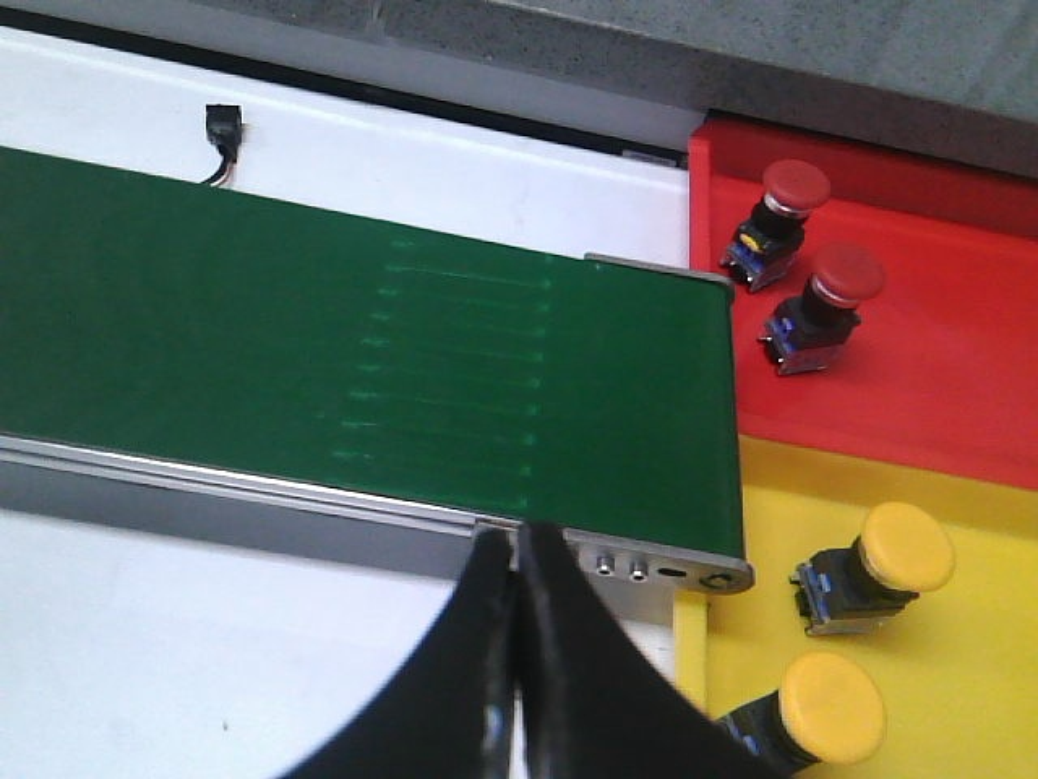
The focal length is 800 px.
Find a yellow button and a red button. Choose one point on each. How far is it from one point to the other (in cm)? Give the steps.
Yellow button: pixel (831, 705), depth ≈ 28.2 cm
Red button: pixel (795, 182), depth ≈ 44.5 cm
Difference across the image ≈ 22.6 cm
Depth difference = 44.5 − 28.2 = 16.3 cm
Straight-line distance = √(difference across the image² + depth difference²) = √(22.6² + 16.3²) = 27.9 cm
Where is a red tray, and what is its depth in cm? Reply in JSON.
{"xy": [931, 388], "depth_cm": 46.9}
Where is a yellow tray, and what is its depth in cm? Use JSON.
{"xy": [952, 664], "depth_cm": 37.4}
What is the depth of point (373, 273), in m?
0.376
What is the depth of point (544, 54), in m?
0.499
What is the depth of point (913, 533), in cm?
32.6
